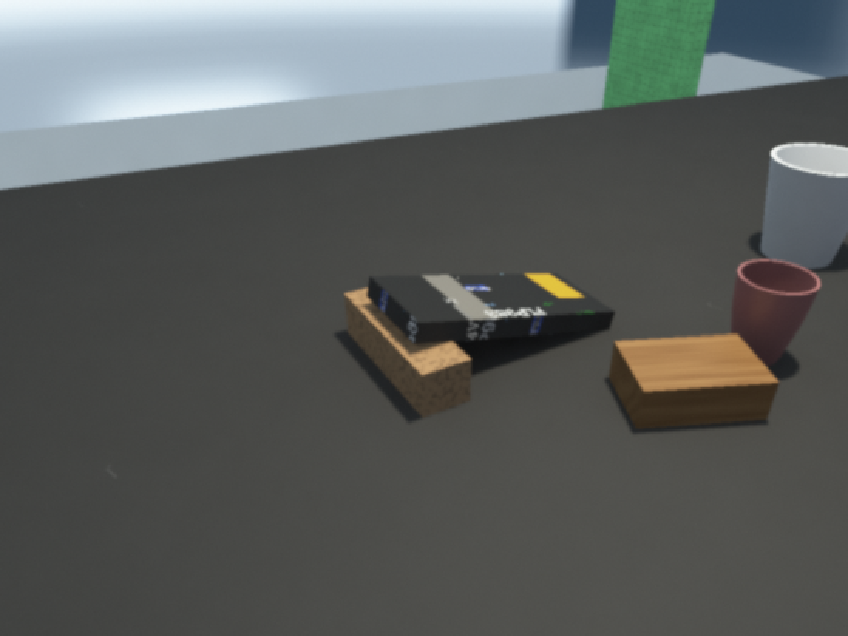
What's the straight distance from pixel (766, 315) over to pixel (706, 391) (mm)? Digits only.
71
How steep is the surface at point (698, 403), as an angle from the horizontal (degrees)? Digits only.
90
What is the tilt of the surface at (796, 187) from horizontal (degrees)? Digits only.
81
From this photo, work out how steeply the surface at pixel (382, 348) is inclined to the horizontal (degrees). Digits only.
89
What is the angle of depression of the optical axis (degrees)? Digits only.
30
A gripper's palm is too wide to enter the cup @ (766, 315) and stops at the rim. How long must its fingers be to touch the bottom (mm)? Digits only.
53
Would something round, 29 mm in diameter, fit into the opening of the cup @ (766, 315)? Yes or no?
yes
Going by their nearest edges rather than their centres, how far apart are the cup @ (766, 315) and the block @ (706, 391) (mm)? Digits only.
8
